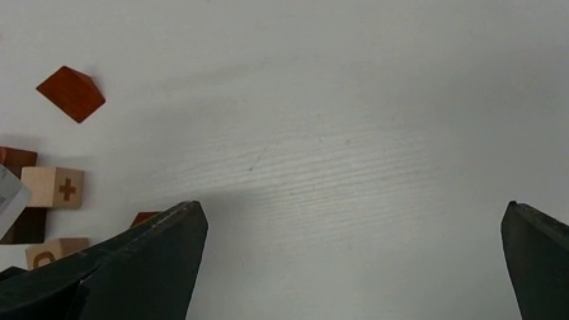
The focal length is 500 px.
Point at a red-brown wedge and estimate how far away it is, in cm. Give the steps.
Location: (70, 93)
Edges: (59, 107), (89, 76)
Size in pixels = √((89 − 59)² + (107 − 76)²) = 43 px
True size ≈ 3.3 cm
Depth = focal length × true size ÷ size in pixels = 500 × 3.3 ÷ 43 = 38.4 cm
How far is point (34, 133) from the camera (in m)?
0.404
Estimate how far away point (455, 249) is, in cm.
33.5
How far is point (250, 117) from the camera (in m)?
0.375
